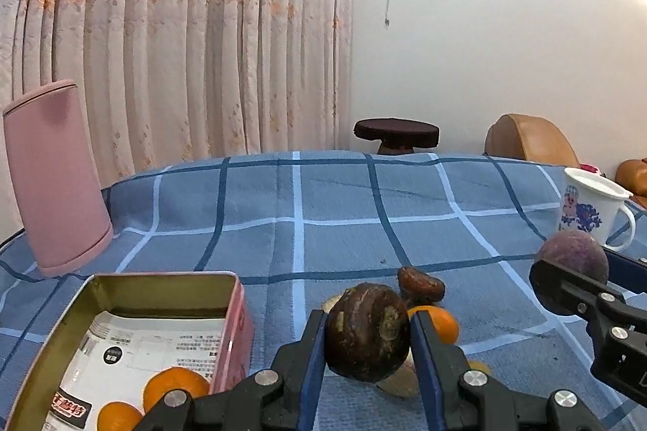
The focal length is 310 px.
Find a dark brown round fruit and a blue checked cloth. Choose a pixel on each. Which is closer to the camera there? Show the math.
Dark brown round fruit: pixel (368, 323), depth ≈ 10.3 cm
Blue checked cloth: pixel (306, 226), depth ≈ 35.3 cm
Depths: 10.3 < 35.3
Closer: dark brown round fruit
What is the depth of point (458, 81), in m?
2.221
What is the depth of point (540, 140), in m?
1.221
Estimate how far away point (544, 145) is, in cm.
120.4
